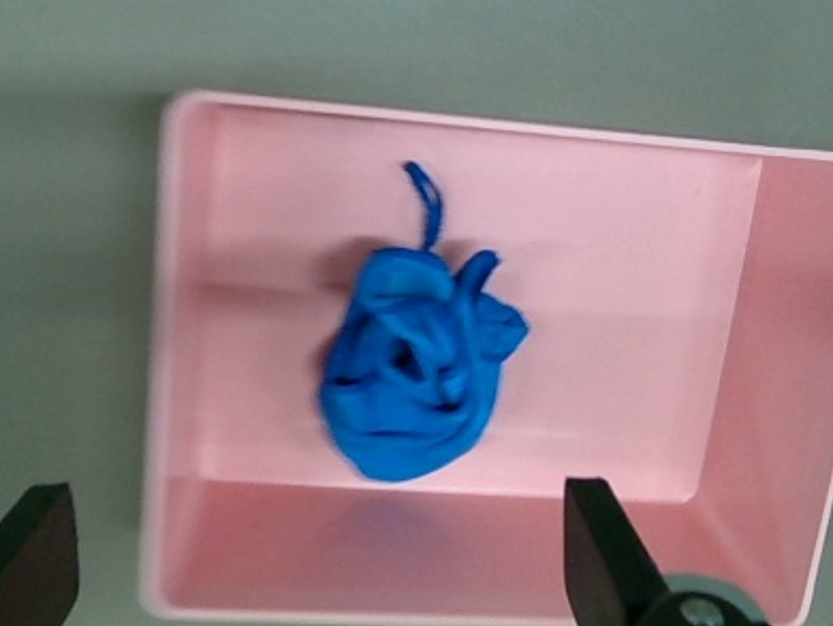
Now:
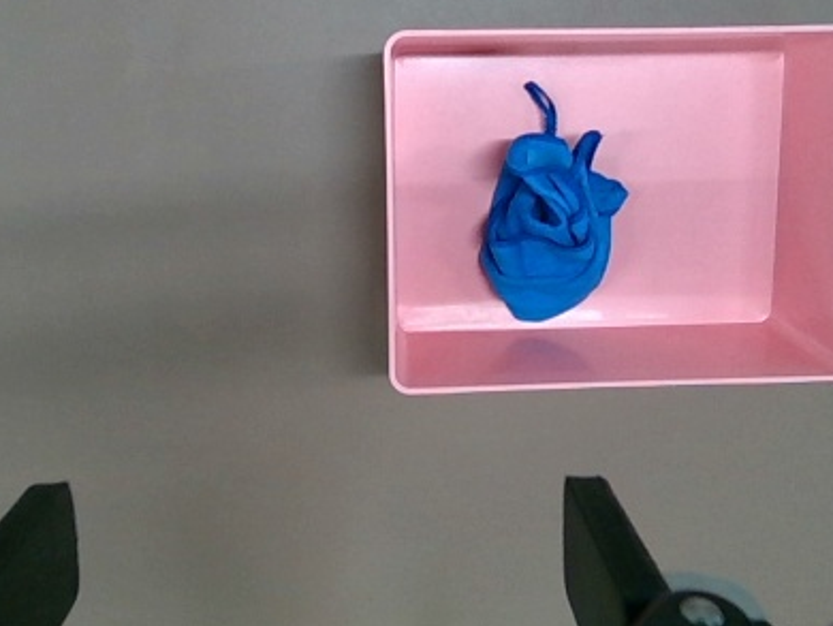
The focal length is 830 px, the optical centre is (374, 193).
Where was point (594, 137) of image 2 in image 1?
[488, 260]
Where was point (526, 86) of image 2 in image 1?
[405, 166]
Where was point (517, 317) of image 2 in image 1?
[361, 474]
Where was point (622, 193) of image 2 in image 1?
[521, 329]
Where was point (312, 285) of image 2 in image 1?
[77, 409]
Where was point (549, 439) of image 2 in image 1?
out of view
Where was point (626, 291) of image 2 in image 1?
[512, 449]
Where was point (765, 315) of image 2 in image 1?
[690, 493]
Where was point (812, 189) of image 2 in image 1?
[776, 354]
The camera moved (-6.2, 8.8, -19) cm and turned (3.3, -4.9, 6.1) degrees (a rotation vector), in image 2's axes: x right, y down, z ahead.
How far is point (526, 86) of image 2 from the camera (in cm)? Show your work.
In image 1: (405, 166)
Lens distortion: small
Corrected for the turn = (405, 166) rotated by (-3.3, 4.9, -6.1) degrees = (476, 207)
Shift in y = 207 − 86 = 121 px
Pixels from centre = 207 − 193 = 14 px
Depth = (focal length × move down − pixels from centre × move ahead) / shift = (830 × 8.8 − 14 × (-19)) / 121 = (7304 − (-266)) / 121 = 7570 / 121 = 62.6 cm
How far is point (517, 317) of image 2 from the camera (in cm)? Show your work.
In image 1: (361, 474)
Lens distortion: small
Corrected for the turn = (361, 474) rotated by (-3.3, 4.9, -6.1) degrees = (466, 526)
Shift in y = 526 − 317 = 209 px
Pixels from centre = 526 − 193 = 333 px
Depth = (focal length × move down − pixels from centre × move ahead) / shift = (830 × 8.8 − 333 × (-19)) / 209 = (7304 − (-6327)) / 209 = 13631 / 209 = 65.2 cm
